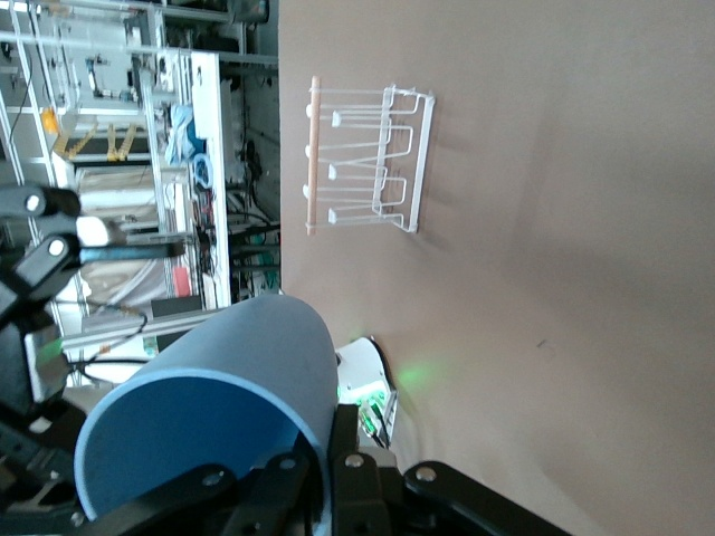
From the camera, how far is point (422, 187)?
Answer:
72.7 cm
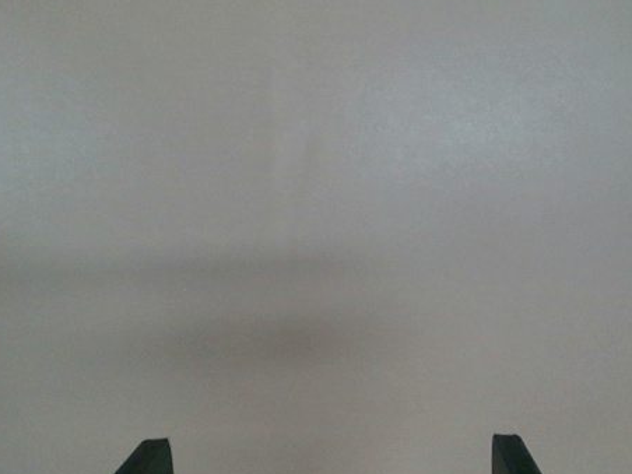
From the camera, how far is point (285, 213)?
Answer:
64.2 cm
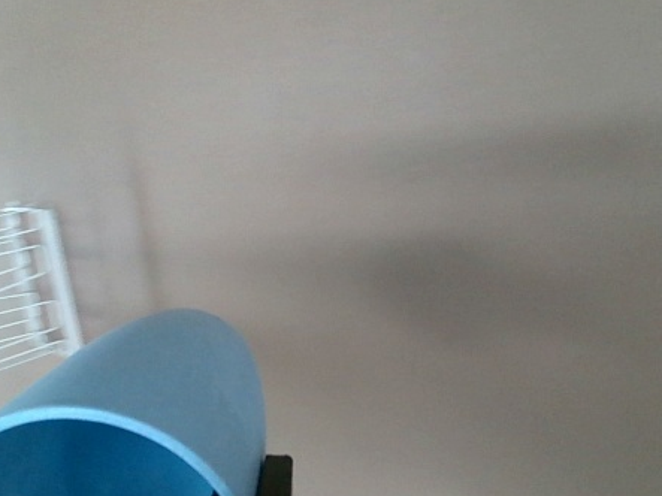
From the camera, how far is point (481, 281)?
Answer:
42.6 cm
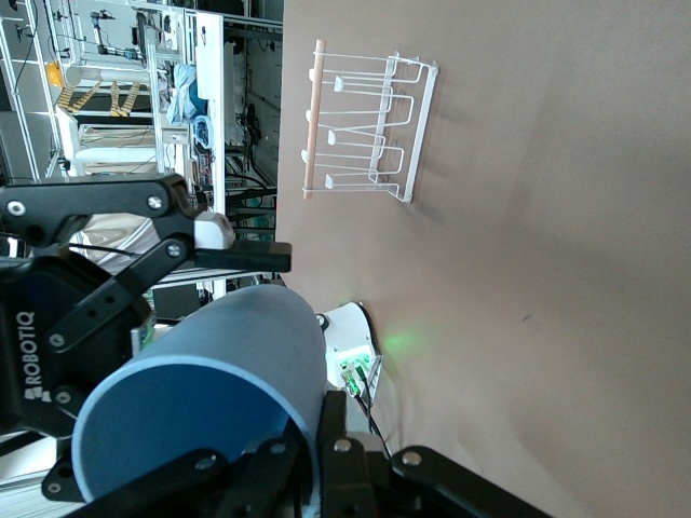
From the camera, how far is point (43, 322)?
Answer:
18.8 cm
